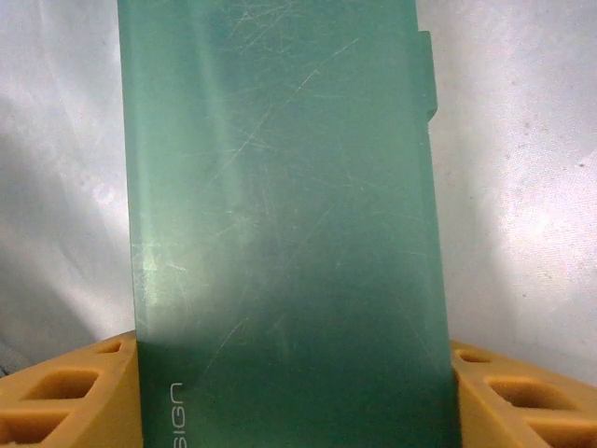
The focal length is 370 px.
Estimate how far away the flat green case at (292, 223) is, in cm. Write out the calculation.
True size ≈ 6.7 cm
Edge pixels: (131, 232), (434, 216)
Apparent size = √((434 - 131)² + (232 - 216)²) = 303 px
Depth = focal length × true size / apparent size = 370 × 6.7 / 303 = 8.2 cm
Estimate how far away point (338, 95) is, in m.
0.081
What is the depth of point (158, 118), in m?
0.085
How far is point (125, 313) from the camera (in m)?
0.147
